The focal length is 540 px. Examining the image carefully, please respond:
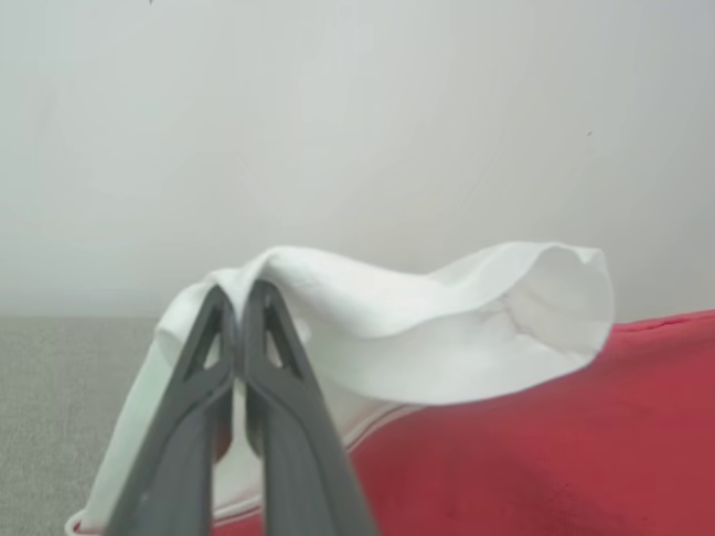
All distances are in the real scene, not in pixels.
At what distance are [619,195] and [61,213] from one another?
29.82 inches

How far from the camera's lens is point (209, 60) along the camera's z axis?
1.658ft

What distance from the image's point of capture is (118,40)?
0.458 meters

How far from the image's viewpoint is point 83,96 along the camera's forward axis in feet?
1.511

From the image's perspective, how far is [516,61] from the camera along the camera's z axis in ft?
2.232

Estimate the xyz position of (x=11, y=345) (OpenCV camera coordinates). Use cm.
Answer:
(-24.5, 5.6, 34.0)

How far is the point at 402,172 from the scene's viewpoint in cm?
66.7

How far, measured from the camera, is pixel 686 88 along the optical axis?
0.831m

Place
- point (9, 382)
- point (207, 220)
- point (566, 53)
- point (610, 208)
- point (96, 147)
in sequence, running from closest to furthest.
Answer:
point (9, 382) → point (96, 147) → point (207, 220) → point (566, 53) → point (610, 208)

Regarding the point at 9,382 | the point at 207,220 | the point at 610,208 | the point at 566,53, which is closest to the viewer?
the point at 9,382

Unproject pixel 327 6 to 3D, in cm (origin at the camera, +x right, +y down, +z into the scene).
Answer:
(-3.0, -26.0, 54.3)

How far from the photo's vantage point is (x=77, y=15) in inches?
17.08

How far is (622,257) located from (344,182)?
0.508m

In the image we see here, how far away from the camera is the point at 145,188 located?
20.58 inches

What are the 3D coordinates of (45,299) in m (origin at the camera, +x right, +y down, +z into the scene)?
(-0.328, 0.033, 0.515)

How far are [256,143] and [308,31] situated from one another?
0.121 meters

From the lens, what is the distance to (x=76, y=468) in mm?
260

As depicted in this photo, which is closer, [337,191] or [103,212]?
[103,212]

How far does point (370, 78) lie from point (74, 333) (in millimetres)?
406

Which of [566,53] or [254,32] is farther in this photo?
[566,53]

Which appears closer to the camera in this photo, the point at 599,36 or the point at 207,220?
the point at 207,220

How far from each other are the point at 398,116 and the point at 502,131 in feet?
0.495

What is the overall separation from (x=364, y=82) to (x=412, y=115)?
0.075 m
